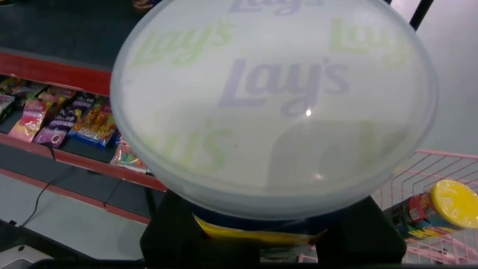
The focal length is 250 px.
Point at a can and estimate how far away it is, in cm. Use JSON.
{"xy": [438, 212], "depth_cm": 33.6}
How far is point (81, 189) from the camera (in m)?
1.169
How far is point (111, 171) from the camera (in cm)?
77.3
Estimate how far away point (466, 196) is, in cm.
33.7
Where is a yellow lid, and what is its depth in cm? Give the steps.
Location: (453, 197)
Endpoints: (454, 180), (454, 224)
Size in the image = 224 − 180 = 44 px
True size ≈ 6.3 cm
Distance = focal length × true size ÷ size in the image = 250 × 6.3 ÷ 44 = 35.8 cm
